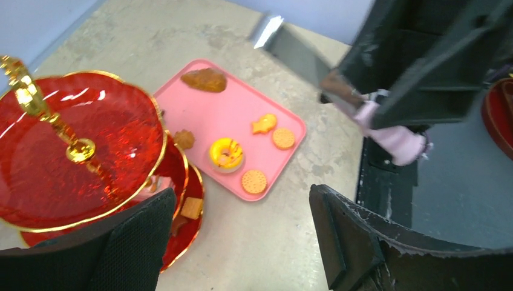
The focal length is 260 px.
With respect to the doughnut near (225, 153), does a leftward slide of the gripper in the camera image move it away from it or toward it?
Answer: toward it
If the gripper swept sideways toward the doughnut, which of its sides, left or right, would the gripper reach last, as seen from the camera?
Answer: left
